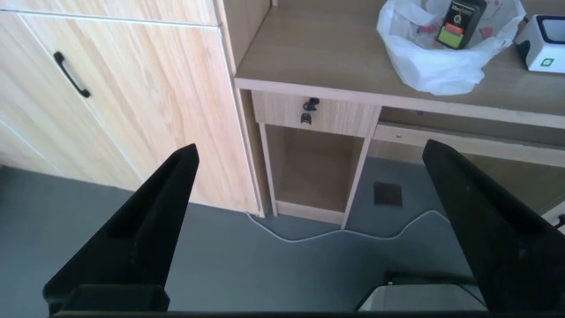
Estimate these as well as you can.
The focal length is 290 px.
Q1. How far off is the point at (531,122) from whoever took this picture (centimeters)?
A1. 58.8 centimeters, roughly.

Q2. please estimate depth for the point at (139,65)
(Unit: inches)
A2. Close to 27.1 inches.

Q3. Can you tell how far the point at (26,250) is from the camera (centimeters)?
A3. Roughly 115.1 centimeters from the viewpoint.

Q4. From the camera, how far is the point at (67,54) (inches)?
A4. 28.0 inches from the camera.

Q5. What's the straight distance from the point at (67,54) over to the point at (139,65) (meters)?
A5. Best guess: 0.190 meters.

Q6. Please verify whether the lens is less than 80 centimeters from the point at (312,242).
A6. no

